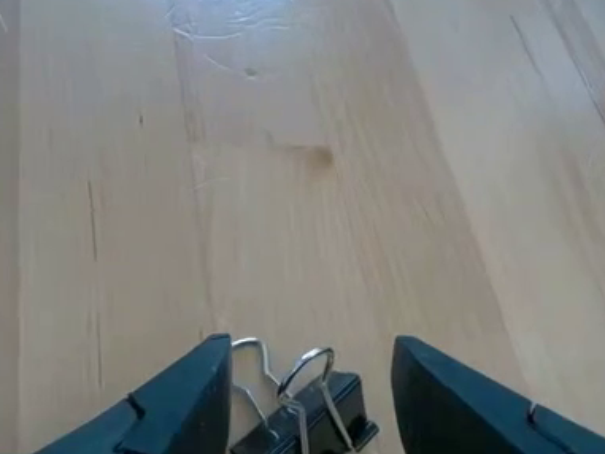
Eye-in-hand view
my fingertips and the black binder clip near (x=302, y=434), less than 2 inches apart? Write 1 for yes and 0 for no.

1

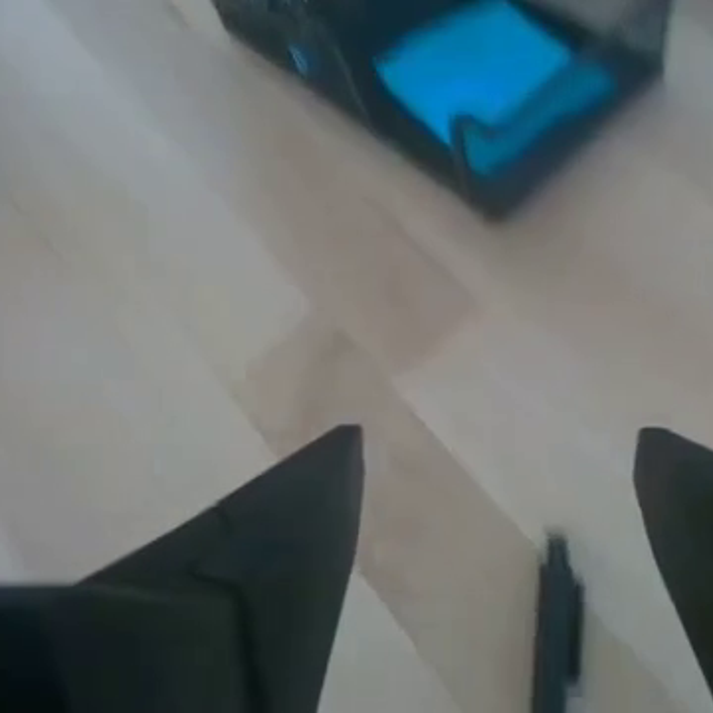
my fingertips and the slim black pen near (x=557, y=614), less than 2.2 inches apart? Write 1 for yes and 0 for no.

0

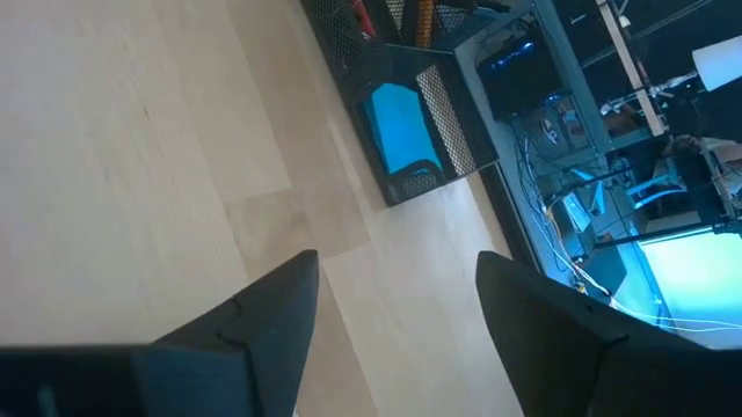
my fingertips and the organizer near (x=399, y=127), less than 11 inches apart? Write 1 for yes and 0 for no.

1

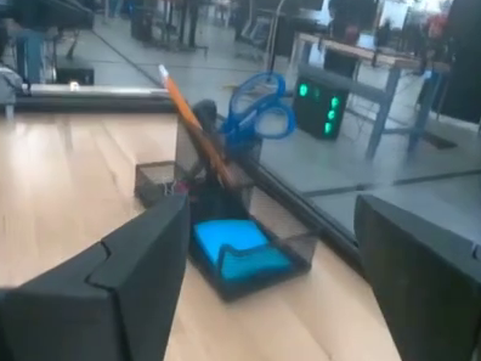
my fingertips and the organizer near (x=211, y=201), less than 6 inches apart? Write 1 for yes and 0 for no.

0

